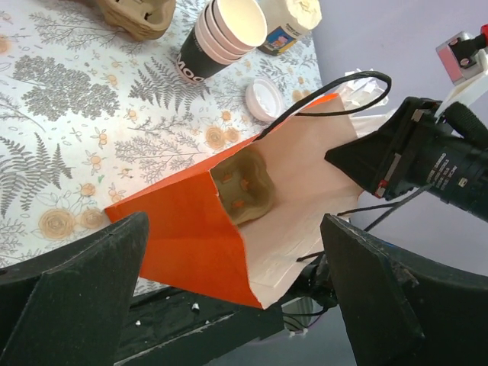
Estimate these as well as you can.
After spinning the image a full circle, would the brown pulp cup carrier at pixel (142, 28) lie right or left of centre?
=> Left
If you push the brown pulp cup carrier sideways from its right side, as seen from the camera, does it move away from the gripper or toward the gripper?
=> Away from the gripper
